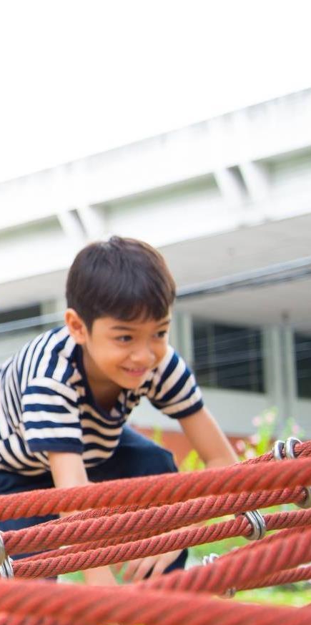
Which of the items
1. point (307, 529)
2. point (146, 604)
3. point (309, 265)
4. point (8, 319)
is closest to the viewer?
point (146, 604)

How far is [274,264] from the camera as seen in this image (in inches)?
450

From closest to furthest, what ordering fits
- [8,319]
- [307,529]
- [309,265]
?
[307,529], [309,265], [8,319]

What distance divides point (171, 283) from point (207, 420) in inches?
15.6

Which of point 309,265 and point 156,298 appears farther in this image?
point 309,265

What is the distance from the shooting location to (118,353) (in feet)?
7.35

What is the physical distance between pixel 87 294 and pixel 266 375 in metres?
13.3

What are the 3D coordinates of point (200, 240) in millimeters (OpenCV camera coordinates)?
(419, -668, 10297)

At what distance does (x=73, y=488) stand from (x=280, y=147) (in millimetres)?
8170

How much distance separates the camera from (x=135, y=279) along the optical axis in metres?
2.27

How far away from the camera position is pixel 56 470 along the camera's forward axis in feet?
7.20

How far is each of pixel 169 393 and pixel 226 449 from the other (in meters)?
0.19

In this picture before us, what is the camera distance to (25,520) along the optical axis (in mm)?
2497

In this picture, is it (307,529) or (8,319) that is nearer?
(307,529)

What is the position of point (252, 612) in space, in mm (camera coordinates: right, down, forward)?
(74, 230, 846)

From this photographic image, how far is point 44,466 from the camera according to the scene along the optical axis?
2.45 metres

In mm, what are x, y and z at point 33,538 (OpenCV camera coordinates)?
(-163, 303, 1486)

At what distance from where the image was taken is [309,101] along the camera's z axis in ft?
29.3

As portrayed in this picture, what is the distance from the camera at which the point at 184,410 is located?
2.54 m

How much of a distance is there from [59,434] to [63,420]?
38 mm

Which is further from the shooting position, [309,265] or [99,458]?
[309,265]

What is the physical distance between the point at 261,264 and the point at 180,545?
32.3 feet

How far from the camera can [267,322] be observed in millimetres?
14968
